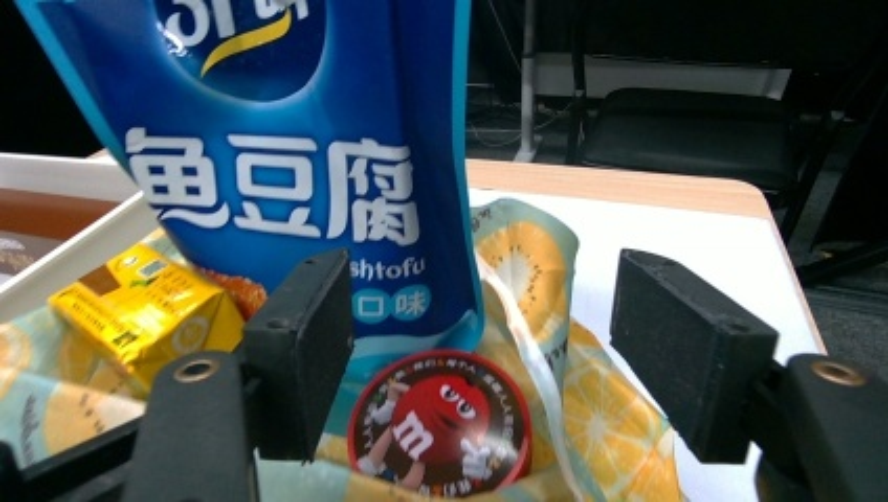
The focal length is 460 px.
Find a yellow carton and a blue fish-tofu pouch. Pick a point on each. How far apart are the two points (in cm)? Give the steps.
Yellow carton: at (145, 308), depth: about 16.6 cm
Blue fish-tofu pouch: at (273, 109), depth: about 15.5 cm
Gap across the image: about 8.6 cm
Depth gap = 16.6 - 15.5 = 1.1 cm
Distance = sqrt(gap across the image^2 + depth gap^2) = sqrt(8.6^2 + 1.1^2) = 8.7 cm
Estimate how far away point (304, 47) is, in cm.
14.3
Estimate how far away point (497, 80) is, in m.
2.04
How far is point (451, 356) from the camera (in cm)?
17.9
